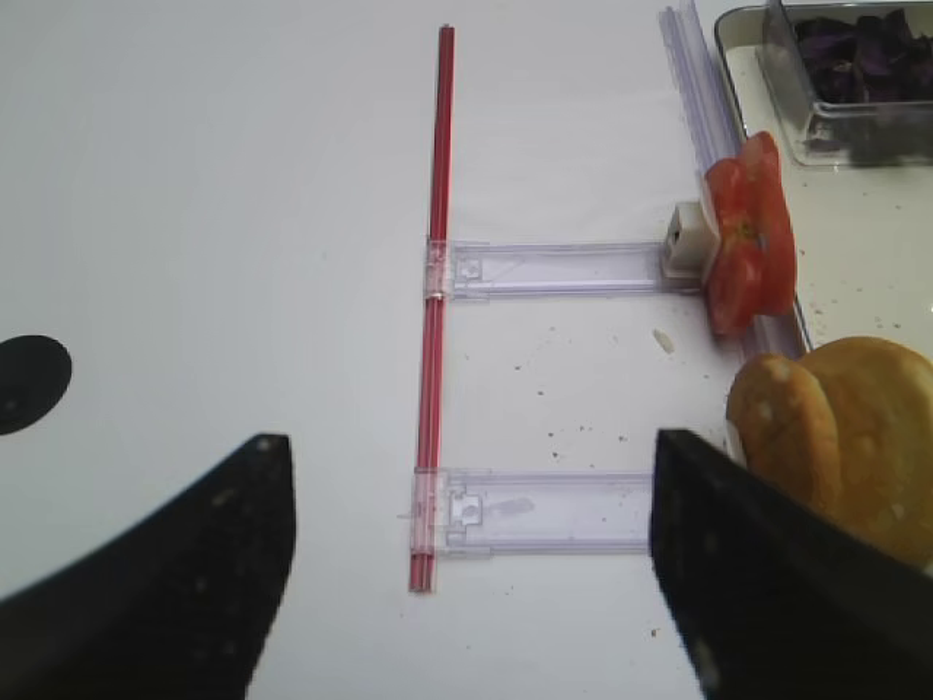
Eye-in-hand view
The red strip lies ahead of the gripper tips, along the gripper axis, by 0.248 meters.
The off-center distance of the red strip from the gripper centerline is 0.018 meters left.
